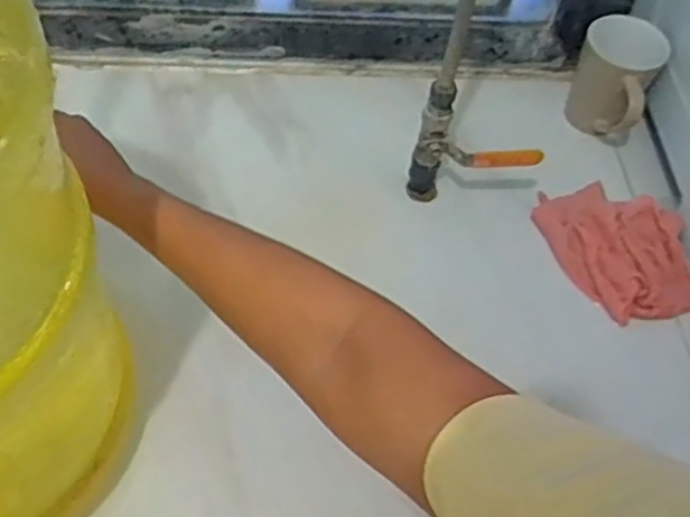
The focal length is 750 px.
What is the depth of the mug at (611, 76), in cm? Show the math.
Opposite edges: (637, 17), (597, 137)
Real span ≈ 13.4 cm
Apparent span = √((637 − 597)² + (137 − 17)²) = 126 px
Depth = focal length × real span ÷ apparent span = 750 × 13.4 ÷ 126 = 79.8 cm
